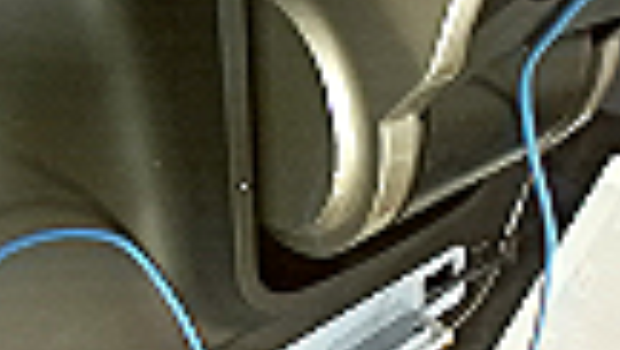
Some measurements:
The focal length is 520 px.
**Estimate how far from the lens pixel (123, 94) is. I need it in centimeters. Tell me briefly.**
Estimated at 20.3 cm.

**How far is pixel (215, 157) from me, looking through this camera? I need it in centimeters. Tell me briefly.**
About 20.6 cm.

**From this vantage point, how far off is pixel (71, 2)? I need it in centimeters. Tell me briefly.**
Estimated at 18.4 cm.

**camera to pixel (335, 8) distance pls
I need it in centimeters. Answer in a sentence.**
Its depth is about 16.9 cm.

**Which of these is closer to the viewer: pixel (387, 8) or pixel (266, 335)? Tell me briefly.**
Looks like pixel (387, 8).

